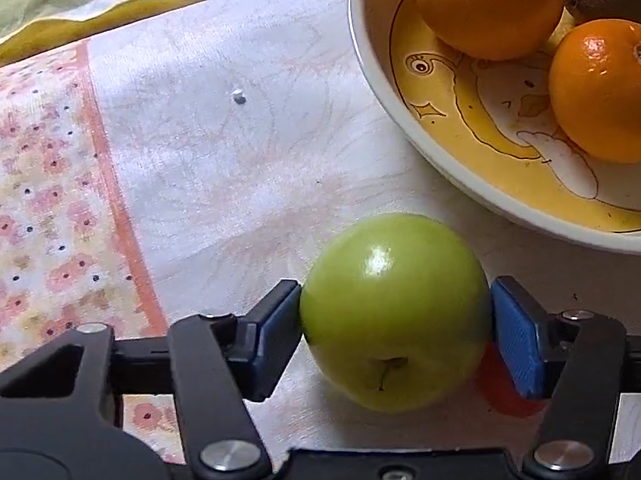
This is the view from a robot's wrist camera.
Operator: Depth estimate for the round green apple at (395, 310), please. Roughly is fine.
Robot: About 12 cm
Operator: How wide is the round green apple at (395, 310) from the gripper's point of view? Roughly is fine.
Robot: About 5 cm
